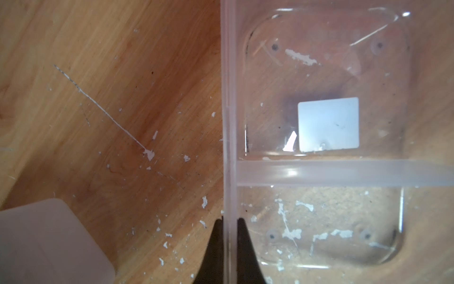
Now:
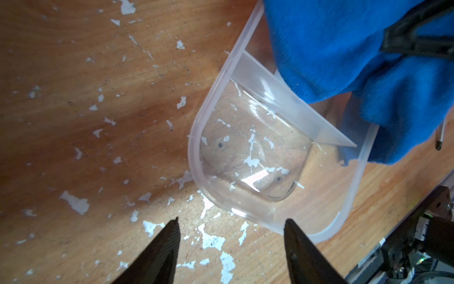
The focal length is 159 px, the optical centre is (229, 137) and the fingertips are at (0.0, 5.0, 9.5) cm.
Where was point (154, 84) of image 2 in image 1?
[182, 197]
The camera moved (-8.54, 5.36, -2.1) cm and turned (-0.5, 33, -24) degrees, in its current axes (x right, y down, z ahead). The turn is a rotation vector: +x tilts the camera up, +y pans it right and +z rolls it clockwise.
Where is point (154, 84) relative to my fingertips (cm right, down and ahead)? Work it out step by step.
Match in image 1: (182, 197)
Lens distortion: small
Without the rotation = (182, 197) rotated by (0.5, -33, 24) degrees = (8, 164)
Disparity in x = 8 − 154 = -146 px
Pixels from centre = 8 − 229 = -221 px
Depth = (focal length × move right − pixels from centre × move ahead) / disparity = (159 × (-8.54) − (-221) × (-2.1)) / (-146) = (-1357.86 − 464.1) / (-146) = -1821.96 / (-146) = 12.5 cm
Right of the camera ≈ -5.9 cm
Down from the camera ≈ -3.9 cm
Offset = (right, down, depth) − fingertips = (-5.9, -3.9, 12.5) − (0.0, 5.0, 9.5) = (-5.9, -8.9, 3.0) cm
Would the fingertips close on that exact spot? no
